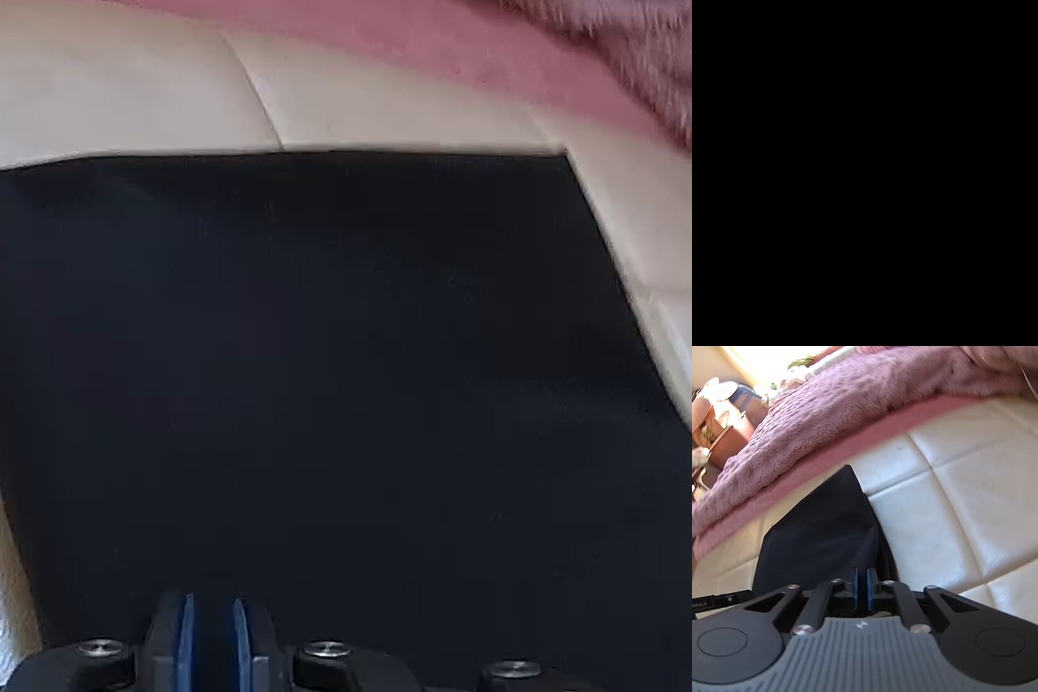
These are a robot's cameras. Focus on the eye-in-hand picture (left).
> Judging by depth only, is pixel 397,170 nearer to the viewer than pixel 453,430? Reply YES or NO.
NO
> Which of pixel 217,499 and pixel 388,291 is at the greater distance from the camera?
pixel 388,291
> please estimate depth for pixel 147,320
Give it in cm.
roughly 22.1cm
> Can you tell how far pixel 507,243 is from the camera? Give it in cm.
roughly 29.4cm
